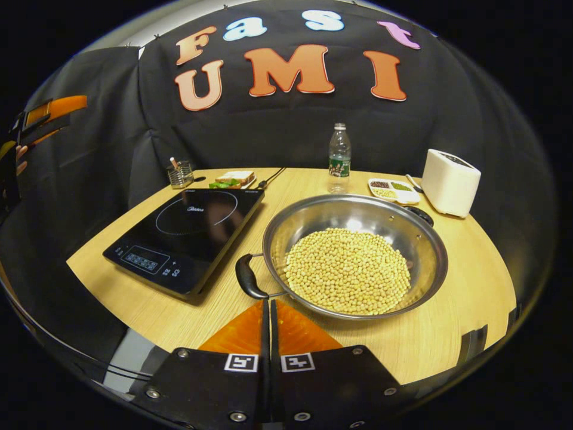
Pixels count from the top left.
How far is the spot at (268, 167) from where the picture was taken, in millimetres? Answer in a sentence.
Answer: From the viewpoint of this photo, the spot at (268, 167) is 850 millimetres away.
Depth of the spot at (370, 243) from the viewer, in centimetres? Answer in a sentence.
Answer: The spot at (370, 243) lies at roughly 30.8 centimetres from the camera.
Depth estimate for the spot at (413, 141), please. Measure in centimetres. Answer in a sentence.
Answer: Seen from the camera, the spot at (413, 141) lies at a depth of 62.5 centimetres.
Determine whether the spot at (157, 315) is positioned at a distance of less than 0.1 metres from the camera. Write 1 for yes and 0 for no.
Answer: 0
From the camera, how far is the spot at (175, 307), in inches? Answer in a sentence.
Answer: Seen from the camera, the spot at (175, 307) lies at a depth of 8.4 inches.
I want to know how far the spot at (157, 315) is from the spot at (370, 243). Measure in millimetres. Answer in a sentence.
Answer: The distance of the spot at (157, 315) from the spot at (370, 243) is about 367 millimetres.
